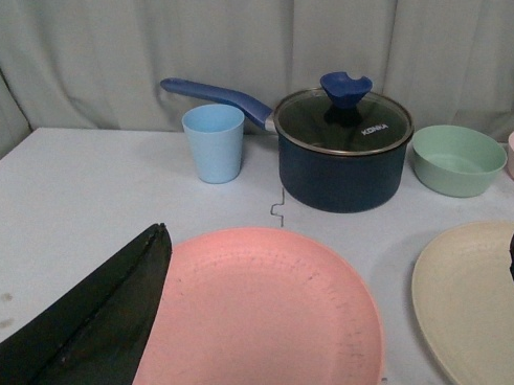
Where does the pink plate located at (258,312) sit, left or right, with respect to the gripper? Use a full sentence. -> Relative to my fingers, the pink plate located at (258,312) is on my left.
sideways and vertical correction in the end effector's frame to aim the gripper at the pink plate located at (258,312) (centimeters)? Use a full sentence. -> The in-plane displacement from the gripper axis to the pink plate located at (258,312) amounts to 4.1 cm left and 25.4 cm down.
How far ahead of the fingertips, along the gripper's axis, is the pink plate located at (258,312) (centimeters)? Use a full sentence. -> Ignoring sideways offset, the pink plate located at (258,312) is ahead of the fingertips along the gripper's pointing direction by 17.1 cm.
